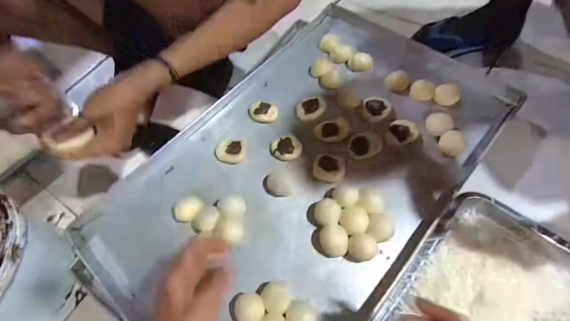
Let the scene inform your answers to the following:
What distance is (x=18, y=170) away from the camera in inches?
22.80

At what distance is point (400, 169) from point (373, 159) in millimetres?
48

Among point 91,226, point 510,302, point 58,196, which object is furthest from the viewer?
point 58,196

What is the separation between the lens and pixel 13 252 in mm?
360

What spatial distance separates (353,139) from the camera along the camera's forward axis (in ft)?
1.802

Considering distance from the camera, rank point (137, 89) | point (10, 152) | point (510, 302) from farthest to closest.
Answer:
1. point (10, 152)
2. point (510, 302)
3. point (137, 89)

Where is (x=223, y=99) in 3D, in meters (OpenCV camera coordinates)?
(-0.123, -0.121, 0.594)

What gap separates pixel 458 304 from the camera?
1.333 feet

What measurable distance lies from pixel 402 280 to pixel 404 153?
0.215 meters

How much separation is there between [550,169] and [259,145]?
0.672 meters

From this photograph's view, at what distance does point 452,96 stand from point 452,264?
0.308 m

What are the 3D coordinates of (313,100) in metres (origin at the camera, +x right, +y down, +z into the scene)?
(0.055, -0.117, 0.588)

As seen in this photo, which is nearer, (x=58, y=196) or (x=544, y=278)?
(x=544, y=278)

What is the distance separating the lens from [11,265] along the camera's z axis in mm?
358

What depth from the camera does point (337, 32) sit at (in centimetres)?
70.1

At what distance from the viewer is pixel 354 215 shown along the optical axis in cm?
47.3

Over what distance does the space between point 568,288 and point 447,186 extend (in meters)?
0.213

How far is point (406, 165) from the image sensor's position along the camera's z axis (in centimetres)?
52.6

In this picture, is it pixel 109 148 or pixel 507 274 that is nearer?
pixel 109 148

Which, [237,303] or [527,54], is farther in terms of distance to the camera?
[527,54]

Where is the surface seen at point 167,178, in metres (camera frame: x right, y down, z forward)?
(-0.211, 0.033, 0.529)

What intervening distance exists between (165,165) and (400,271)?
423mm

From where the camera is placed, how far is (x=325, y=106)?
578 mm
